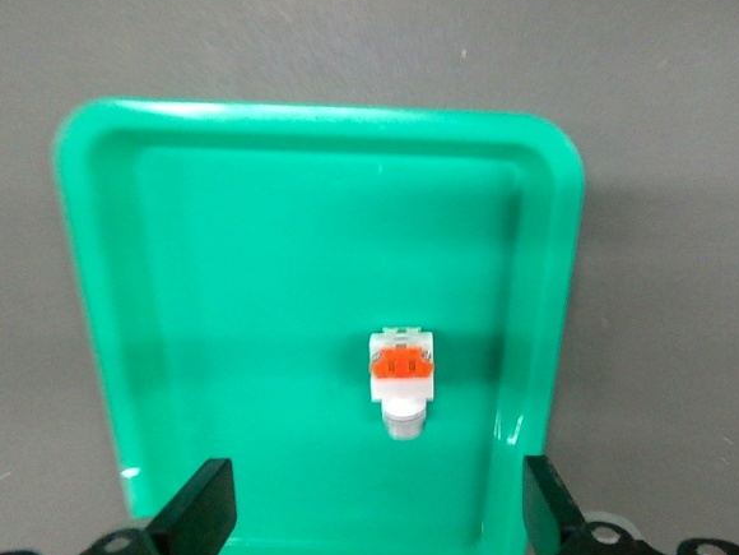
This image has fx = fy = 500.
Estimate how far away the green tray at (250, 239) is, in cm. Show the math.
True size ≈ 26.1 cm
Edges: (94, 344), (555, 360)
Apparent size = sqrt((555 - 94)^2 + (360 - 344)^2) = 461 px
Distance from the camera = focal length * true size / apparent size = 500 * 26.1 / 461 = 28.3 cm
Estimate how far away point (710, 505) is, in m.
0.35
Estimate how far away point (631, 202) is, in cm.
27.6
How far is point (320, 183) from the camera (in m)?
0.27
